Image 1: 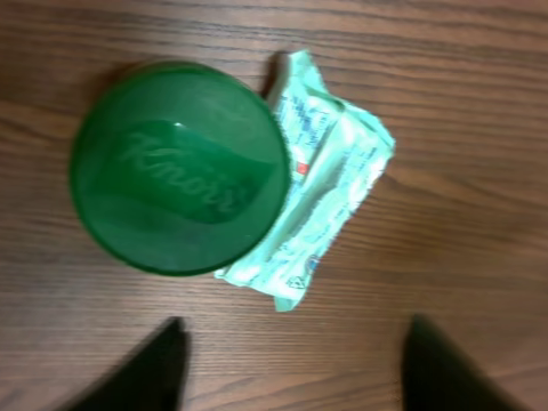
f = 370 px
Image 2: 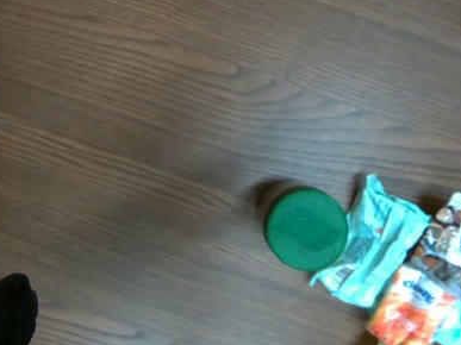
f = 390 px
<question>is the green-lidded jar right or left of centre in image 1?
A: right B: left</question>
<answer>B</answer>
